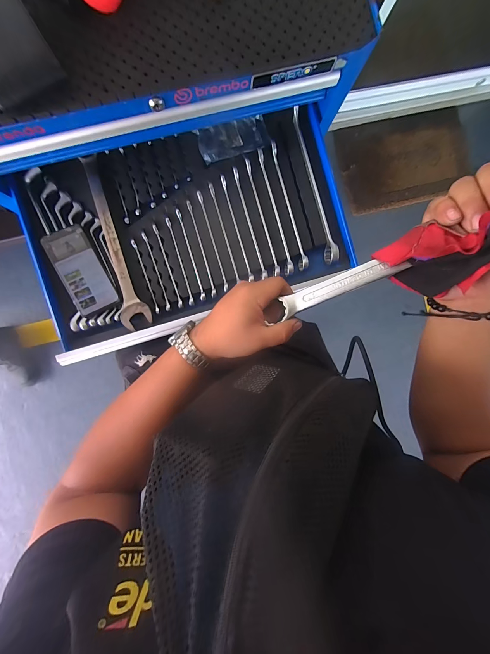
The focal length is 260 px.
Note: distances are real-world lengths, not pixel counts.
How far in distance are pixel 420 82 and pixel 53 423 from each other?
8.041 feet

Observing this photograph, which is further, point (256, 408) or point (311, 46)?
point (311, 46)

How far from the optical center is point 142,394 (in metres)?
0.310

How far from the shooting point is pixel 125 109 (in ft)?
1.203

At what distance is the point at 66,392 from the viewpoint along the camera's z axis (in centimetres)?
134.1

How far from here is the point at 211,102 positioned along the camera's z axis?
15.72 inches

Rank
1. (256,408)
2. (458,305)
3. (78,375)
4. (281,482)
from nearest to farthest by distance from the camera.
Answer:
(281,482) → (256,408) → (458,305) → (78,375)

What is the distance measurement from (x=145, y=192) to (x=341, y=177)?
1222 millimetres

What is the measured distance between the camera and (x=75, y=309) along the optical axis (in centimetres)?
49.3

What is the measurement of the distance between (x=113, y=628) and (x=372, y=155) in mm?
1779

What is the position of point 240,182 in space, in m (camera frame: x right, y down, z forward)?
(-0.008, -0.284, 0.519)

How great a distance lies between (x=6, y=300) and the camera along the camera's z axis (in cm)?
127.9

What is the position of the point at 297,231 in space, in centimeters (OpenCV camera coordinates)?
(10.5, -19.3, 53.3)

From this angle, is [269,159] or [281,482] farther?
[269,159]

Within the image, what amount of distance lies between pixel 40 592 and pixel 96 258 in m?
0.457

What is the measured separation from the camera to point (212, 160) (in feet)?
1.682

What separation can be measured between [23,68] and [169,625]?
0.530 metres

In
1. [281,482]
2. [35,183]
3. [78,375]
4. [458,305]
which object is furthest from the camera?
[78,375]

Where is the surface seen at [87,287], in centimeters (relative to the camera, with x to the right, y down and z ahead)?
(-29.4, -7.4, 49.2)

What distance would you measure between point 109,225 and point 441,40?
1.738 m

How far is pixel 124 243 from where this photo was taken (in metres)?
0.498

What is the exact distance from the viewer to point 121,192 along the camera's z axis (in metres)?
0.504

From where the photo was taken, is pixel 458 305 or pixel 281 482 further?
pixel 458 305
